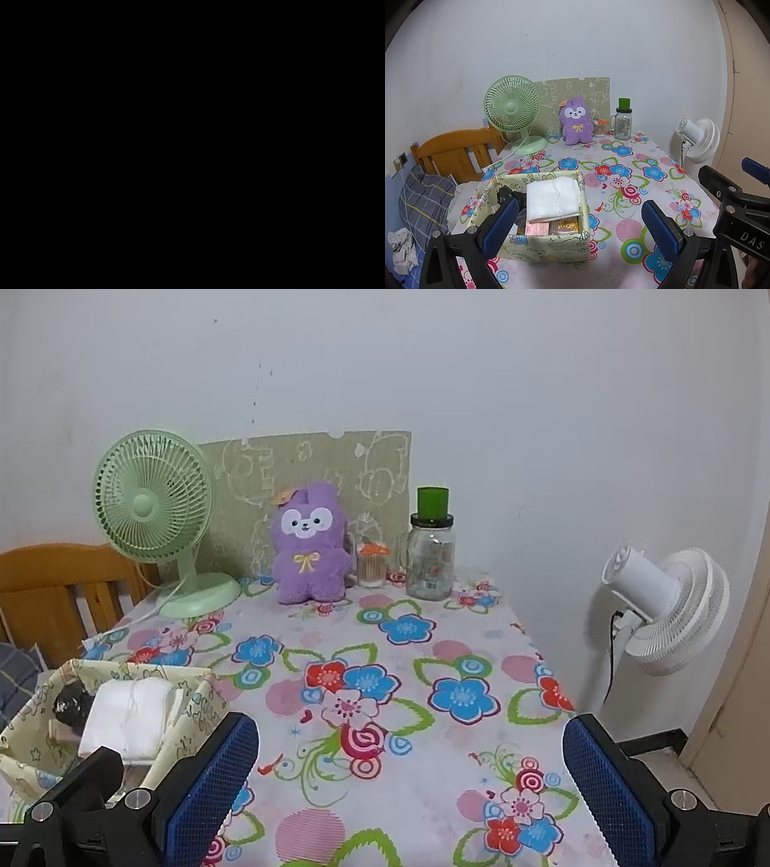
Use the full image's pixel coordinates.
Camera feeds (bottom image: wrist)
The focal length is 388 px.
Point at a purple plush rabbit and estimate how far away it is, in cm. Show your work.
Location: (310, 543)
Edges: (273, 545), (343, 541)
Size in the image = sqrt((343 - 273)**2 + (545 - 541)**2) = 70 px
True size ~ 12.4 cm
Distance = focal length * true size / size in the image = 388 * 12.4 / 70 = 68.7 cm
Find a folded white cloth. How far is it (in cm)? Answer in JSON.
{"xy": [126, 721], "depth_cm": 22.1}
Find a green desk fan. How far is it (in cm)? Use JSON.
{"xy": [152, 509], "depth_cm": 46.8}
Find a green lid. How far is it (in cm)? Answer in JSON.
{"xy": [432, 503], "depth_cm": 60.5}
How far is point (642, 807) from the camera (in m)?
0.065
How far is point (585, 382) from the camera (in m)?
0.642
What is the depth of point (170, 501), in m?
0.479
